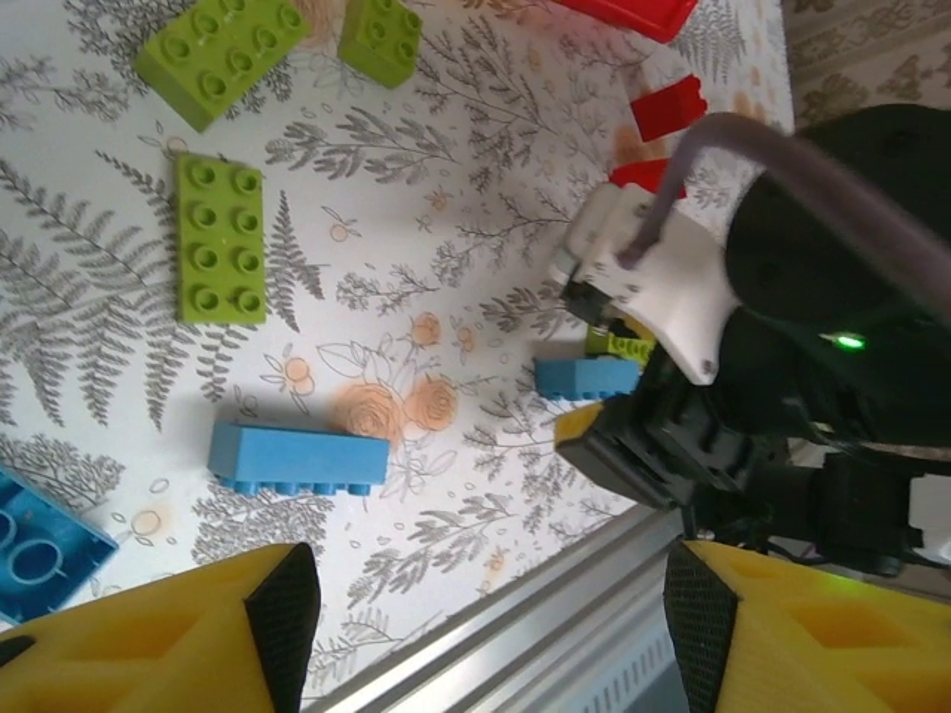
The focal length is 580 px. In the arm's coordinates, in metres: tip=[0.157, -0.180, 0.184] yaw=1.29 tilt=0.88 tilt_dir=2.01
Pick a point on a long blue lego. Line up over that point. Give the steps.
Long blue lego: pixel (297, 453)
Going straight down, the gripper lands at: (186, 478)
Gap right in the picture ≈ 0.031 m
Gap up in the picture ≈ 0.009 m
Picture right, in the arm's axes = (cos(yaw), sin(yaw)) = (cos(1.29), sin(1.29)) = (0.277, 0.961)
Picture up, in the arm's axes = (-sin(yaw), cos(yaw)) = (-0.961, 0.277)
Move = gap right · picture right + gap up · picture up = 0.031 · (0.277, 0.961) + 0.009 · (-0.961, 0.277) = (0.000, 0.032) m
New position = tip + move = (0.157, -0.180) + (0.000, 0.032) = (0.157, -0.148) m
Distance to move = √(0.000² + 0.032²) = 0.032 m
Lined up before the move (within 0.02 m)? 0.032 ≥ 0.02, so no
